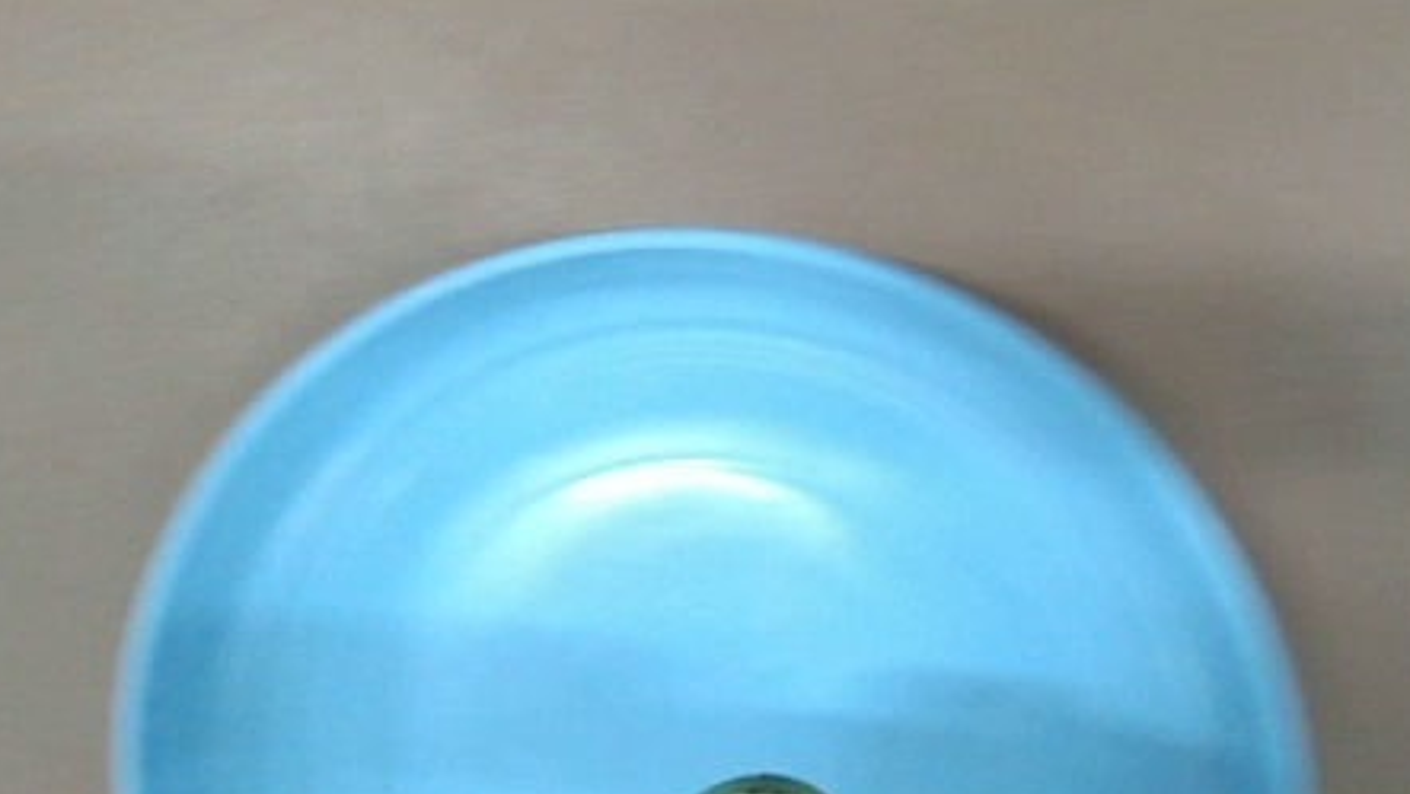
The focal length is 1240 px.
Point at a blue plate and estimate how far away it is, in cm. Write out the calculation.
Position in the image: (623, 524)
Edges: (129, 636), (1277, 640)
Span in the image = √((1277 − 129)² + (640 − 636)²) = 1148 px
Actual span ≈ 18.8 cm
Distance from the camera = focal length × actual span ÷ span in the image = 1240 × 18.8 ÷ 1148 = 20.3 cm
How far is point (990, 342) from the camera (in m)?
0.19
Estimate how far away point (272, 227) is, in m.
0.22
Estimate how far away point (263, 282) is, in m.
0.22
